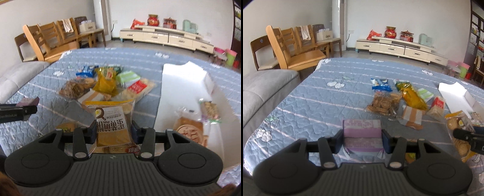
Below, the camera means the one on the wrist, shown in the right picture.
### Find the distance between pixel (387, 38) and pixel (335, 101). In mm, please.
2341 mm or so.

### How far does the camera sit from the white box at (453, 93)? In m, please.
The depth is 0.338 m.

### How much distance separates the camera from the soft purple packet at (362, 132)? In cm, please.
About 13.0 cm from the camera.

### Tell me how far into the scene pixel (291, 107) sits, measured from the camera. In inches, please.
It's about 10.2 in away.

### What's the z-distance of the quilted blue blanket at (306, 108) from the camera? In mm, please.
Roughly 258 mm from the viewpoint.

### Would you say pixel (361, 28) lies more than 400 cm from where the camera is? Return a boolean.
False

